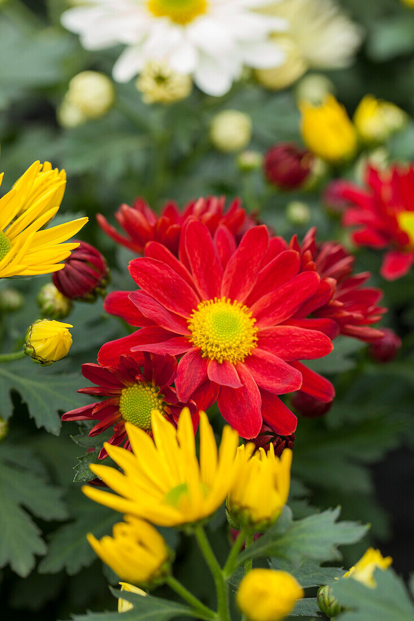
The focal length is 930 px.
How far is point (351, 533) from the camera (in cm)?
19.7
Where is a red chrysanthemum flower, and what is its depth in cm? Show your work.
Pixel: (225, 322)
Opposite edges: (147, 245), (294, 416)
Size in the image = sqrt((294 - 147)^2 + (416 - 245)^2) = 225 px
Physical size: about 5.7 cm
Depth = focal length * physical size / size in the image = 930 * 5.7 / 225 = 23.6 cm
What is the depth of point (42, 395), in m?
0.258
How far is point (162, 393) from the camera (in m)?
0.224
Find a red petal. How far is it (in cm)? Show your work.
Pixel: (245, 265)
Opposite edges: (230, 298), (262, 224)
Size in the image = sqrt((262 - 230)^2 + (298 - 224)^2) = 81 px
Physical size: about 2.1 cm
Depth = focal length * physical size / size in the image = 930 * 2.1 / 81 = 24.1 cm
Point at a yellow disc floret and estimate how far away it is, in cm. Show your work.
Pixel: (223, 330)
Opposite edges: (193, 311), (253, 349)
Size in the image = sqrt((253 - 193)^2 + (349 - 311)^2) = 71 px
Physical size: about 1.8 cm
Depth = focal length * physical size / size in the image = 930 * 1.8 / 71 = 23.6 cm
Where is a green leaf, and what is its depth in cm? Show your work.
Pixel: (306, 538)
Opposite edges: (239, 556), (366, 527)
Size in the image = sqrt((366 - 239)^2 + (556 - 527)^2) = 130 px
Physical size: about 2.8 cm
Depth = focal length * physical size / size in the image = 930 * 2.8 / 130 = 20.0 cm
